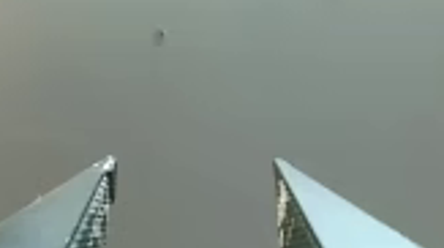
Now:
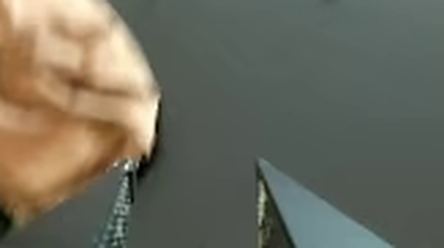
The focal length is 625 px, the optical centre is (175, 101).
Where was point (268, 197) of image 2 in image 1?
on the gripper
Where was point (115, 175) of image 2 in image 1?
on the gripper
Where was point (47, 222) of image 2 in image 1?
on the gripper
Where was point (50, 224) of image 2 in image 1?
on the gripper
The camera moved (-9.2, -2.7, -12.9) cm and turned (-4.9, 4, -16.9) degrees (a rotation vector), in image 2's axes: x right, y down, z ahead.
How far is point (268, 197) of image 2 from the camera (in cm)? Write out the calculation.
In image 1: it moves with the camera, so can't triangulate
Depth by eye ≈ 15.2 cm
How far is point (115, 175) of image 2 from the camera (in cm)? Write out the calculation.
In image 1: it moves with the camera, so can't triangulate
Depth by eye ≈ 15.3 cm
